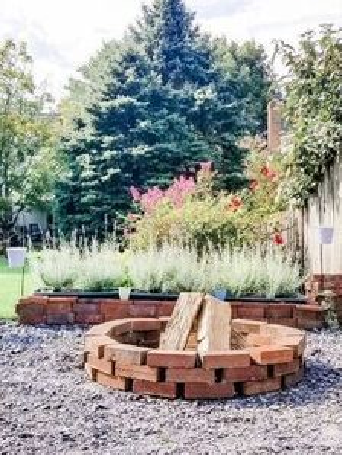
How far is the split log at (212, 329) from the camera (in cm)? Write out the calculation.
Edge pixels: (210, 294), (208, 354)
True span ≈ 34.6 cm
Span in the image = √((210 - 208)² + (354 - 294)²) = 60 px
Focal length ≈ 670 px
Distance from the camera = focal length × true span / span in the image = 670 × 34.6 / 60 = 386.4 cm
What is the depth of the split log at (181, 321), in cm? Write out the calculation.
Edge pixels: (192, 292), (169, 350)
True span ≈ 37.9 cm
Span in the image = √((192 - 169)² + (350 - 292)²) = 62 px
Distance from the camera = focal length × true span / span in the image = 670 × 37.9 / 62 = 409.6 cm
